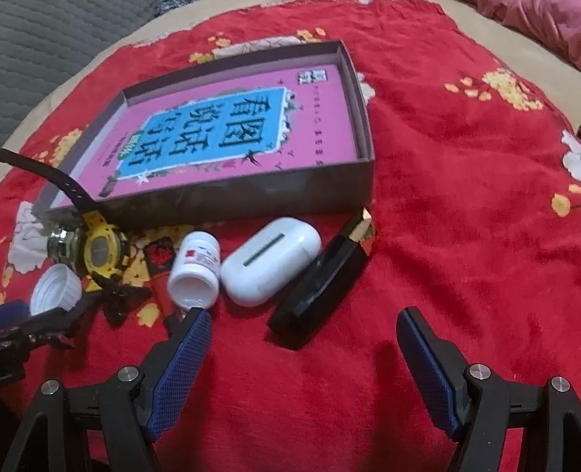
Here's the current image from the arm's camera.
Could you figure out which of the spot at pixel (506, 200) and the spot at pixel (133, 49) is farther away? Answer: The spot at pixel (133, 49).
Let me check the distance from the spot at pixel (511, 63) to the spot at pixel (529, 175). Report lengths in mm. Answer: 311 millimetres.
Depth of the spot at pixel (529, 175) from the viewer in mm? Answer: 167 millimetres.
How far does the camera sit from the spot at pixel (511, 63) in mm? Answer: 311 millimetres.
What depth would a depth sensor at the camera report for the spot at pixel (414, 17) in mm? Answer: 407 millimetres.
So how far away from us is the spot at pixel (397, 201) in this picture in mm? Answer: 180 millimetres.
